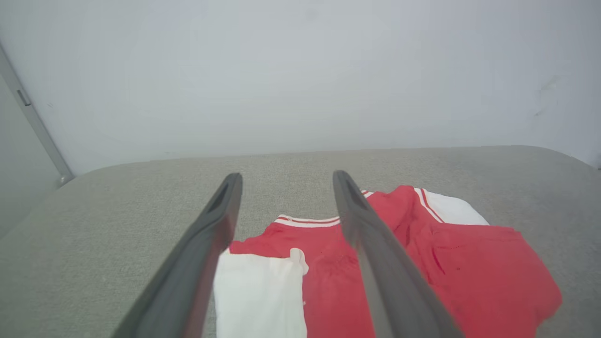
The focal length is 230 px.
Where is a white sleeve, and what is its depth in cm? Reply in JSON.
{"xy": [451, 210], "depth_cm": 31.2}
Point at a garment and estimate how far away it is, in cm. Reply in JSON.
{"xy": [482, 269], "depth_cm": 20.6}
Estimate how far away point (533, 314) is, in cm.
17.3
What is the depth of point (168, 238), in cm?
27.5
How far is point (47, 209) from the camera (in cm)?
33.2
